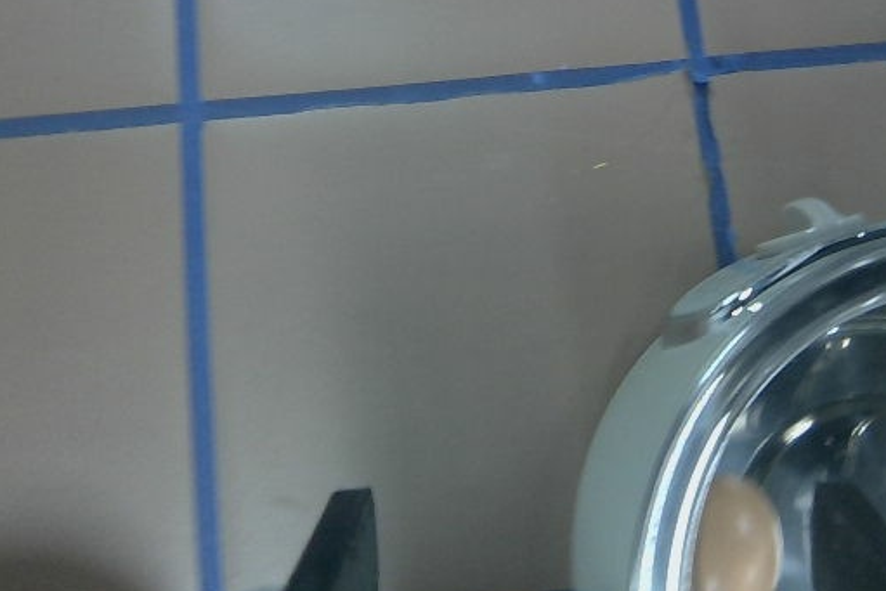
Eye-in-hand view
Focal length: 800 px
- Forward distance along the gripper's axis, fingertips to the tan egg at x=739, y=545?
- 128 mm
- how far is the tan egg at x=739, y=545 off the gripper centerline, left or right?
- 66 mm to the right
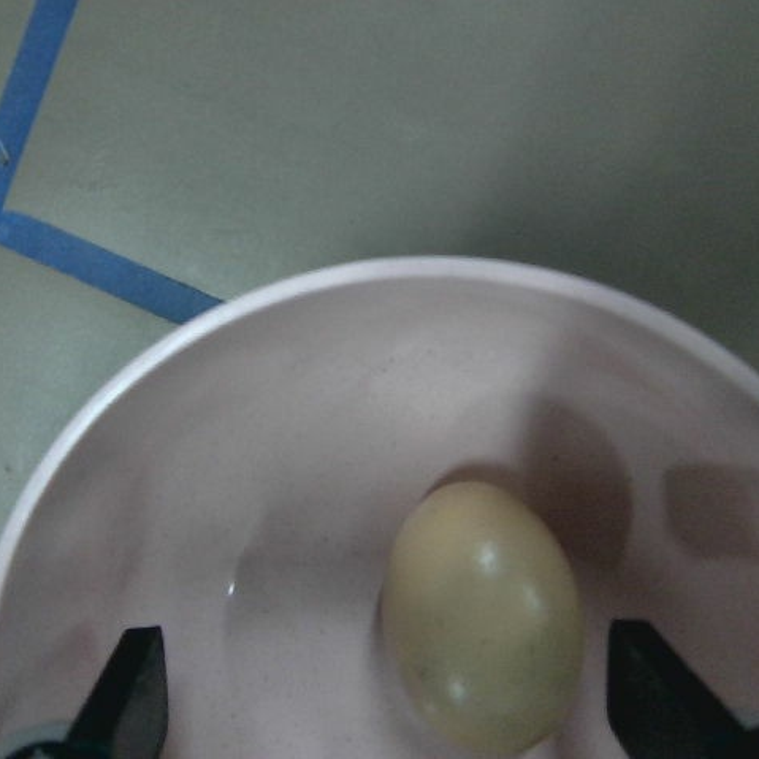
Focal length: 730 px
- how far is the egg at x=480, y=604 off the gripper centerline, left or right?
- 18 mm to the right
